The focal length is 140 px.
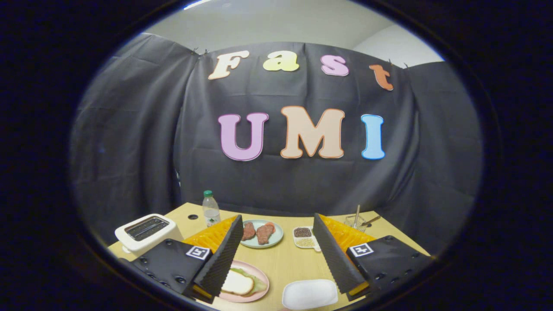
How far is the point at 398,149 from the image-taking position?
680mm

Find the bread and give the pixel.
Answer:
[236, 284]

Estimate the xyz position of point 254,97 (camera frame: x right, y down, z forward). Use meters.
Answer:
(-0.142, -0.398, 0.695)

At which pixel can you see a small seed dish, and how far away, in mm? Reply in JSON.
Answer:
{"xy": [304, 236], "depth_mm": 478}

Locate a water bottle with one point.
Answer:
(211, 209)

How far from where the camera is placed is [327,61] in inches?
25.03

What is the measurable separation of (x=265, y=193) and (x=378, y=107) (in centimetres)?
91.6

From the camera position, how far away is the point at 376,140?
27.18 inches

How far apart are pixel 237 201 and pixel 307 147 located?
53.5 centimetres

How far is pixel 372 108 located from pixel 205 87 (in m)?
1.047

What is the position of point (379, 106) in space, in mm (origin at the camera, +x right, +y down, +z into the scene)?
(620, -389, 661)

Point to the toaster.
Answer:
(144, 231)

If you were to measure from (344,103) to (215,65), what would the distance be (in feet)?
2.927

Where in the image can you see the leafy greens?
(259, 285)

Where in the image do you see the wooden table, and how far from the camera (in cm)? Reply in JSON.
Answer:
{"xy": [290, 255], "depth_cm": 38.3}

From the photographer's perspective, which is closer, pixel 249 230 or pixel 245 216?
pixel 249 230

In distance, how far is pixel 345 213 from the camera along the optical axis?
2.438ft

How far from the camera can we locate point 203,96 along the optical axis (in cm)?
70.3

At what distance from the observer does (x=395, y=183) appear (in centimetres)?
70.0

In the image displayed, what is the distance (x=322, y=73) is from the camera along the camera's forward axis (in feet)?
2.138

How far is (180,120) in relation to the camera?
713 mm
